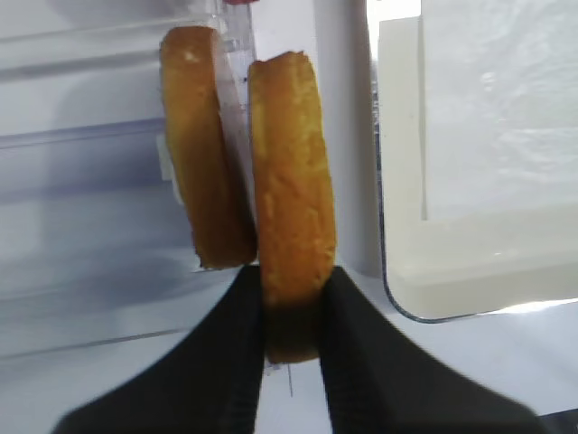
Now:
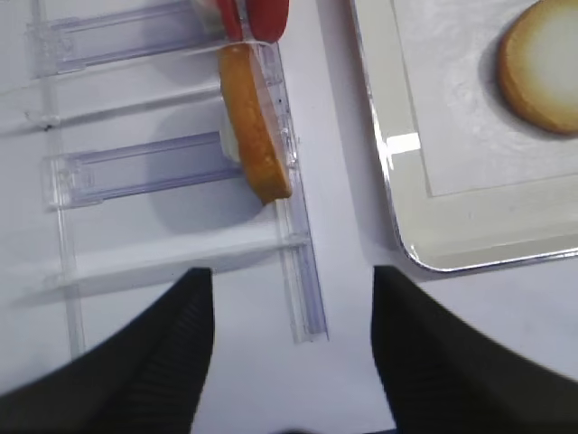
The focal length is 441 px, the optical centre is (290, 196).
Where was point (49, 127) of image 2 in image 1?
out of view
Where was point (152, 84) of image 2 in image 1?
[45, 36]
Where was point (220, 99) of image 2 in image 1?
[155, 69]
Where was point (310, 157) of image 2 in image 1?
hidden
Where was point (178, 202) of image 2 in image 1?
[98, 214]
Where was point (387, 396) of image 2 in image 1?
on the gripper
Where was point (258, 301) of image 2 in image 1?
hidden
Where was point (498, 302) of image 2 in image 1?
[477, 334]
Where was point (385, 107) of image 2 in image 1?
[385, 102]
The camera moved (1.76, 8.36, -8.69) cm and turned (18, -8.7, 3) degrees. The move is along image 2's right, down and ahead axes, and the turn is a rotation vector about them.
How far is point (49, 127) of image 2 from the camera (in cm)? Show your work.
Same point in image 1: out of view, so can't triangulate
Estimated depth ≈ 33.1 cm
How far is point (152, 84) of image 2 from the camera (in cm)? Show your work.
Same point in image 1: (45, 36)
Lens distortion: small
Without the rotation = (45, 36) rotated by (-18, 8.7, -3) degrees = (133, 196)
Disparity in y = 196 - 84 = 112 px
Pixels from centre = 196 - 196 = 0 px
Depth = (focal length · move down - pixels from centre · move ahead) / disparity = (441 · 8.36 - 0 · (-8.69)) / 112 = (3686.76 - 0) / 112 = 3686.76 / 112 = 32.9 cm
